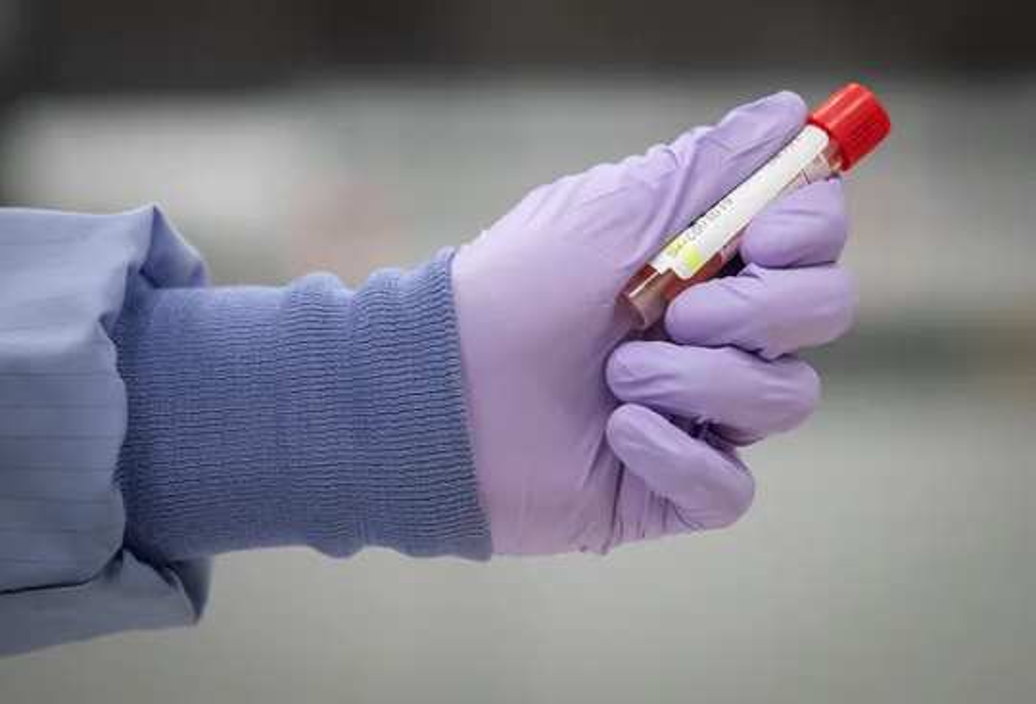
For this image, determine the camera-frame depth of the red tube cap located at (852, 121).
Depth: 41.8 cm.
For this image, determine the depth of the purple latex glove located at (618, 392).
Depth: 41.6 cm.
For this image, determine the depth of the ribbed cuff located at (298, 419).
Depth: 41.6 cm.
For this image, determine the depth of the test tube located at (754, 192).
Depth: 41.3 cm.
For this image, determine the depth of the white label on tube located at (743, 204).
Depth: 41.1 cm.
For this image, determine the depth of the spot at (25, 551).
Depth: 40.7 cm.
